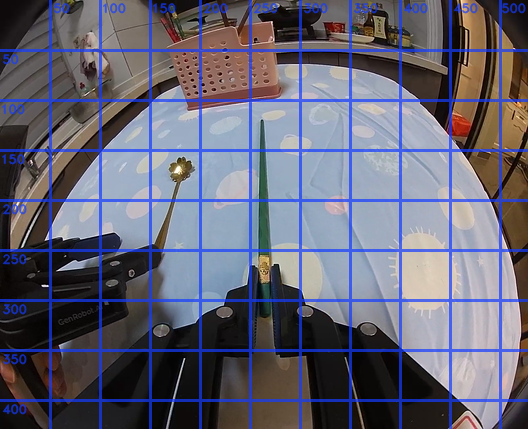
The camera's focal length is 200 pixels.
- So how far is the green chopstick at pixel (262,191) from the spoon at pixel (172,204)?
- about 0.091 m
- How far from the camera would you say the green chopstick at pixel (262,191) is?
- about 0.172 m
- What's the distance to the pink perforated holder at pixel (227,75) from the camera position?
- about 0.277 m
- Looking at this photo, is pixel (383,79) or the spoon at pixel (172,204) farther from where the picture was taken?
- pixel (383,79)
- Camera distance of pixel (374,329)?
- about 0.062 m
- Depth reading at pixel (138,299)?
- about 0.131 m
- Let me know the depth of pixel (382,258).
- about 0.124 m
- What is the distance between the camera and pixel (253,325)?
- about 0.075 m
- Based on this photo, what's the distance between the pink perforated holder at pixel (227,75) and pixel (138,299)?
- about 0.344 m
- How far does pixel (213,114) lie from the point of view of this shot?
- about 0.295 m
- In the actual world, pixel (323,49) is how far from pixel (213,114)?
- about 0.617 m
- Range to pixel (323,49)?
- about 0.547 m
